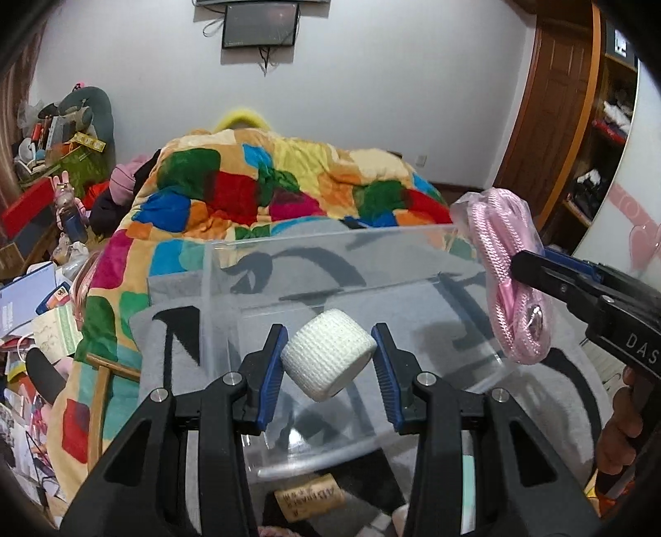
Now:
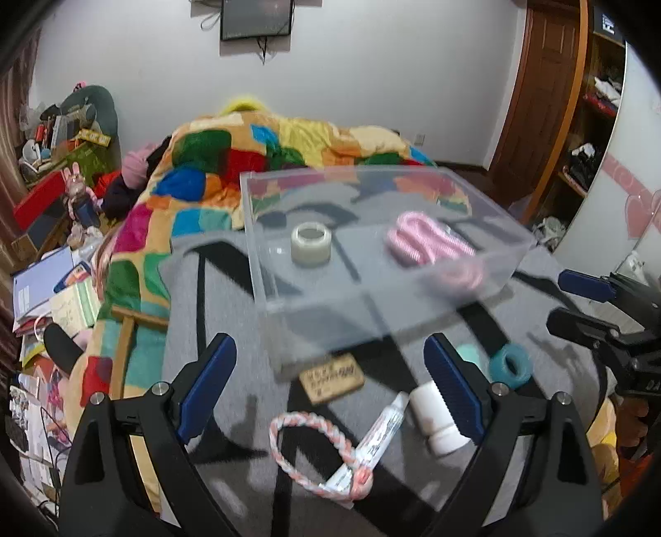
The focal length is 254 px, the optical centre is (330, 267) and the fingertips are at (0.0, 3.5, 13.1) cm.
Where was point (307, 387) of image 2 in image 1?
[282, 507]
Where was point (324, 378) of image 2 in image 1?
[301, 500]
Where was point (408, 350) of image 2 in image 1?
[398, 461]
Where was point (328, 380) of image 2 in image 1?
[306, 501]
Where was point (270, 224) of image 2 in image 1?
[246, 293]
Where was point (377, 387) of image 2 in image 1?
[358, 503]
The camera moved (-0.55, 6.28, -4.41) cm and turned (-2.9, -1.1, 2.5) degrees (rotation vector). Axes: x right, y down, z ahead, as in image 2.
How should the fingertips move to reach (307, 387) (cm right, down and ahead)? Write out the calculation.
Same point in image 1: (282, 507)
Lens distortion: too large to triangulate
Depth by eye ~ 15.0 cm
Right of the camera ~ -1.5 cm
Down from the camera ~ 7.8 cm
From the fingertips = (right, down, depth) - fingertips = (-1.5, 7.8, 15.0) - (0.0, 3.5, 13.1) = (-1.5, 4.3, 1.9) cm
Between the fingers? no
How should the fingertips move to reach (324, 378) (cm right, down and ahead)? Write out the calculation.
Same point in image 1: (301, 500)
Lens distortion: too large to triangulate
Depth by eye ~ 15.5 cm
Right of the camera ~ -0.4 cm
Down from the camera ~ 7.3 cm
From the fingertips = (right, down, depth) - fingertips = (-0.4, 7.3, 15.5) - (0.0, 3.5, 13.1) = (-0.4, 3.8, 2.4) cm
Between the fingers? no
